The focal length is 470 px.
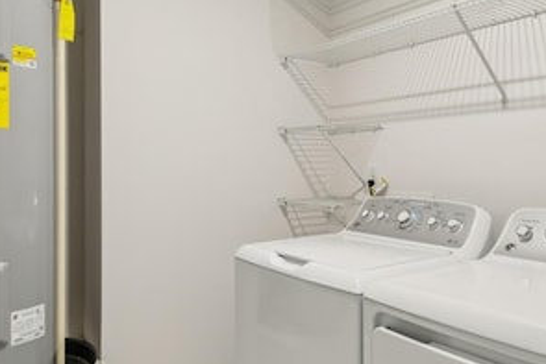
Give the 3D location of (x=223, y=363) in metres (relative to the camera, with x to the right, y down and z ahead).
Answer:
(-0.22, 0.84, 2.25)

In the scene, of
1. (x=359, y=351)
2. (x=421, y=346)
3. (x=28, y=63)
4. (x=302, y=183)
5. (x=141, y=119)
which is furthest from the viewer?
(x=302, y=183)

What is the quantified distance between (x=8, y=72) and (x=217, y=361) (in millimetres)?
1487

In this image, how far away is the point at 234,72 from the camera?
2.26 meters

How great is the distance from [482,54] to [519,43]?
0.15 meters

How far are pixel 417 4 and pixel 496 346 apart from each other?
1.62m

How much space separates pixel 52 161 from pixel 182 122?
0.64 metres

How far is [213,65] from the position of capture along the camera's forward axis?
7.23 ft

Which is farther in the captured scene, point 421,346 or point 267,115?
point 267,115

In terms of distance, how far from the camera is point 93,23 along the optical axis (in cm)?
203

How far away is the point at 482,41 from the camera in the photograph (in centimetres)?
177

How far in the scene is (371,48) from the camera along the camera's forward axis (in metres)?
2.27

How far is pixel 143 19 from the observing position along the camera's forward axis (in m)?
2.02

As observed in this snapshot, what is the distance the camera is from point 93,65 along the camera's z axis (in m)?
2.05

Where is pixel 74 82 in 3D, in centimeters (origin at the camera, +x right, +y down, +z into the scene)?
(-87, -45, 220)

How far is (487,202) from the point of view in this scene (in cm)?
175

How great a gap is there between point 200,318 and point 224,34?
4.32ft

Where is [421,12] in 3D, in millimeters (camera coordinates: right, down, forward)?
(665, -756, 2014)

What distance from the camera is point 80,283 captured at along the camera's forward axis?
2.22 metres

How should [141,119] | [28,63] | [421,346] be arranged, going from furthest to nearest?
1. [141,119]
2. [28,63]
3. [421,346]

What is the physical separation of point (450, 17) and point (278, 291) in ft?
4.00

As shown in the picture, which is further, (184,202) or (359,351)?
(184,202)
